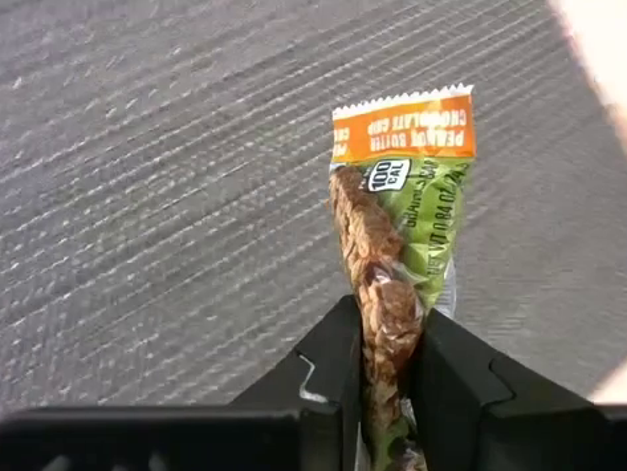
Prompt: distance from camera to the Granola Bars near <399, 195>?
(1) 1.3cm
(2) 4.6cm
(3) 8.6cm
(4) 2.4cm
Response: (3)

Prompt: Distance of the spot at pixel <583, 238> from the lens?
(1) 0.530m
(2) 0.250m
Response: (2)

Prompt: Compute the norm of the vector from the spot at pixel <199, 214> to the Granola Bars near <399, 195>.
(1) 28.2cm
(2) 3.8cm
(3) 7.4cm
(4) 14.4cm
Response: (4)

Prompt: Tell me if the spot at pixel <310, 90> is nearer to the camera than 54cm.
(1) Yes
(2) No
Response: (1)

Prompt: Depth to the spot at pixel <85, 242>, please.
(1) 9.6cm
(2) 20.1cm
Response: (2)

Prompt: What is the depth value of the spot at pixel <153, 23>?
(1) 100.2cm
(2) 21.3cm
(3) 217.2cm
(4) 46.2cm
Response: (2)

